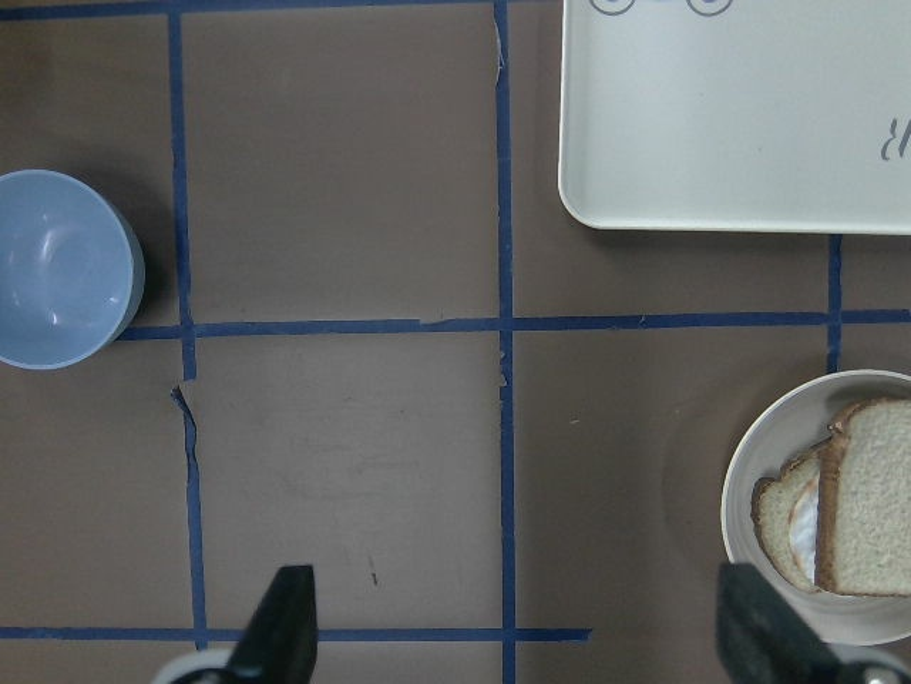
Give the horizontal offset in the image from the fingertips to the bread at <864, 469>.
right 10.4 inches
How far ahead of the fingertips, along the approach axis, is the bread at <864, 469>?
11.2 inches
